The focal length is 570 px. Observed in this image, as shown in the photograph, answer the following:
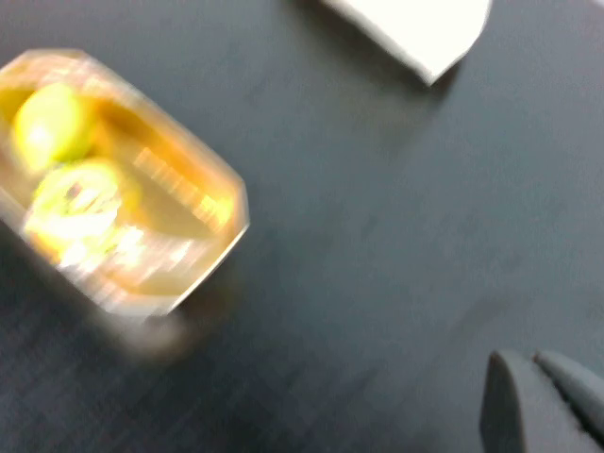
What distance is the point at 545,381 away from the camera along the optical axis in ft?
0.324

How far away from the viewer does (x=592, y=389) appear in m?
0.097

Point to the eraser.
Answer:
[118, 180]

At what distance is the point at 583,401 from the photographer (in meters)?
0.093

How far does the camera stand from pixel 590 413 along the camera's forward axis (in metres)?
0.090

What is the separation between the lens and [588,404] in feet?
0.304

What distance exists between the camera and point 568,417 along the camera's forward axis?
8.8 centimetres

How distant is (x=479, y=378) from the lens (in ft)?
1.094
